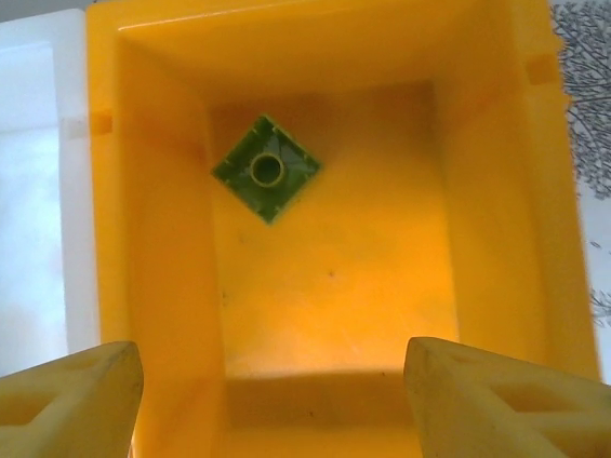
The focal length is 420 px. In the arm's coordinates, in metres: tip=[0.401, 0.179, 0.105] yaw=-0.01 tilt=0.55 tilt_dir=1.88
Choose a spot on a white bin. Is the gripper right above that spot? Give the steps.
White bin: pixel (9, 273)
Going straight down, the gripper lands at: (309, 298)
Offset right in the picture: about -0.147 m
Offset up in the picture: about 0.011 m
Picture right, in the arm's axes = (cos(yaw), sin(yaw)) = (cos(-0.01), sin(-0.01)) = (1.000, -0.010)
Picture up, in the arm's axes = (-sin(yaw), cos(yaw)) = (0.010, 1.000)
Move = offset right * picture right + offset up * picture up = -0.147 * (1.000, -0.010) + 0.011 * (0.010, 1.000) = (-0.147, 0.012) m
Target = tip + move = (0.401, 0.179) + (-0.147, 0.012) = (0.254, 0.191) m
Distance to move = sqrt((-0.147)^2 + 0.012^2) = 0.147 m
Lined up (within 0.02 m)? 0.147 >= 0.02, so no
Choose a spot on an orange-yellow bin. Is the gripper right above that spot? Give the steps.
Orange-yellow bin: pixel (408, 68)
Going straight down, the gripper lands at: (309, 298)
Offset right in the picture: about 0.041 m
Offset up in the picture: about 0.088 m
Picture right, in the arm's axes = (cos(yaw), sin(yaw)) = (cos(-0.01), sin(-0.01)) = (1.000, -0.010)
Picture up, in the arm's axes = (-sin(yaw), cos(yaw)) = (0.010, 1.000)
Move = offset right * picture right + offset up * picture up = 0.041 * (1.000, -0.010) + 0.088 * (0.010, 1.000) = (0.042, 0.088) m
Target = tip + move = (0.401, 0.179) + (0.042, 0.088) = (0.443, 0.267) m
Distance to move = sqrt(0.042^2 + 0.088^2) = 0.098 m
Lined up (within 0.02 m)? 0.098 >= 0.02, so no
